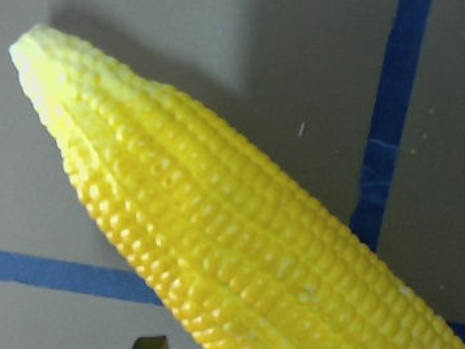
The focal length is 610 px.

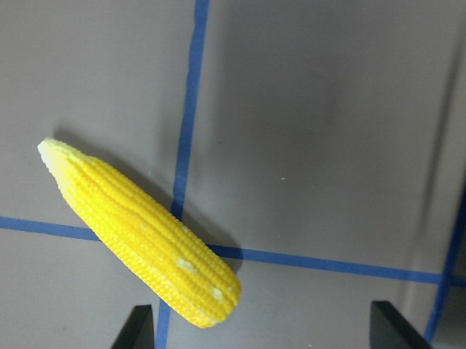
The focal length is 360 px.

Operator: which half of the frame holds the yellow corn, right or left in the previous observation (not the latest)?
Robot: Right
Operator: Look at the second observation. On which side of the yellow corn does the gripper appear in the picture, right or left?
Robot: Right
